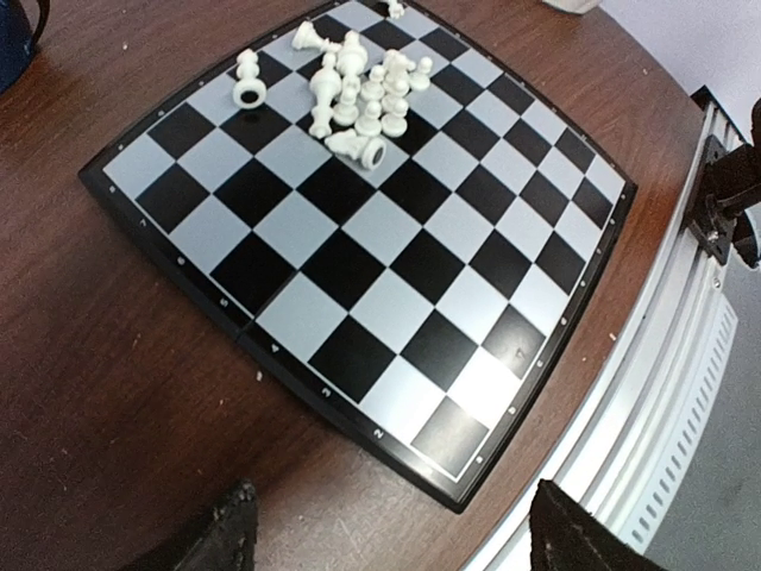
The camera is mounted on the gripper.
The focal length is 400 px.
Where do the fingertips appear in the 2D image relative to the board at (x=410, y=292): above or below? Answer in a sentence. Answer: The fingertips appear below the board at (x=410, y=292) in the 2D image.
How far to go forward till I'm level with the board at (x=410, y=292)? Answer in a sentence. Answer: Moving straight along its axis, the tool tip reaches the level of the board at (x=410, y=292) after 12.4cm.
